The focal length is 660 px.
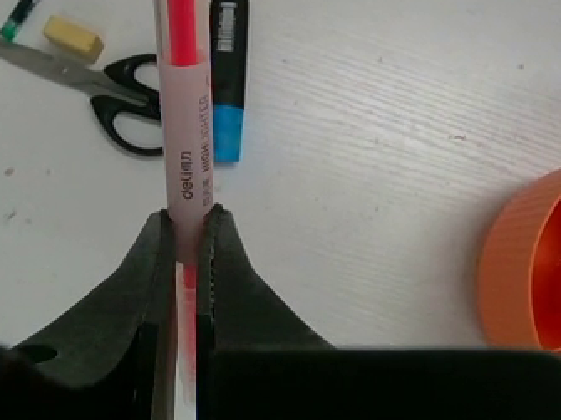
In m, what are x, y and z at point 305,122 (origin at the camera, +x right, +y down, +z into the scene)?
(0.015, -0.054, 0.408)

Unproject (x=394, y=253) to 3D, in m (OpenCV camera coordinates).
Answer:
(0.067, 0.025, 0.405)

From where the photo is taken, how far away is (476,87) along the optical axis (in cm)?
41.6

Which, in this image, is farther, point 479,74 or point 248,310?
point 479,74

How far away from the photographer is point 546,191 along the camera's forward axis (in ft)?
1.100

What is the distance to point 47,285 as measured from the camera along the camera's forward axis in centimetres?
39.0

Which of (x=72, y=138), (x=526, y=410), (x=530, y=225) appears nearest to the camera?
(x=526, y=410)

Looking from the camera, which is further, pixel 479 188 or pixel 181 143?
pixel 479 188

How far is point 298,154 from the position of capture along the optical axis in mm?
406

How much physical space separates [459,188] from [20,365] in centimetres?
39.4

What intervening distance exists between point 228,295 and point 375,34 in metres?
0.348

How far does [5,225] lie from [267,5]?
0.696 ft

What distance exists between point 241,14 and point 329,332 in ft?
0.649

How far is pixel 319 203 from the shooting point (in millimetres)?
404

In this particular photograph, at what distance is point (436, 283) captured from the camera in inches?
15.96

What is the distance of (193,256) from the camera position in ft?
0.372

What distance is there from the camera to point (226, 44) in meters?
0.394

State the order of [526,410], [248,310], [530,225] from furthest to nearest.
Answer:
[530,225] → [248,310] → [526,410]

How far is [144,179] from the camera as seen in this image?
39.9cm

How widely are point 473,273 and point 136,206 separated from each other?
20.4 centimetres

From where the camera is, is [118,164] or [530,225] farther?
[118,164]

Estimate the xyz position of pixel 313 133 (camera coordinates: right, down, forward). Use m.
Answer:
(0.020, -0.048, 0.408)

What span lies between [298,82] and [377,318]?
149 millimetres
